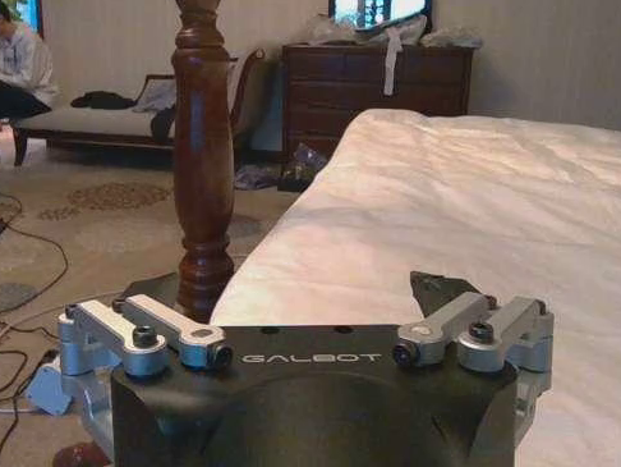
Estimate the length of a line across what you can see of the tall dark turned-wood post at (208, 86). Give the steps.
Physical span ~ 7.3 cm
Edges: (178, 87), (226, 86)
Span in the image = sqrt((226 - 178)**2 + (87 - 86)**2) = 48 px
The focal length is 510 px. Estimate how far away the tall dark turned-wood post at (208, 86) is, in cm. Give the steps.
Distance from the camera = focal length * physical span / span in the image = 510 * 7.3 / 48 = 77.6 cm
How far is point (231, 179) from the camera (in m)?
0.827
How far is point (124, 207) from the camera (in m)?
2.713
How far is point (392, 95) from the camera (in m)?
3.152
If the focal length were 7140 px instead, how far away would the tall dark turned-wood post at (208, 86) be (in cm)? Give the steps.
Distance from the camera = focal length * physical span / span in the image = 7140 * 7.3 / 48 = 1085.9 cm
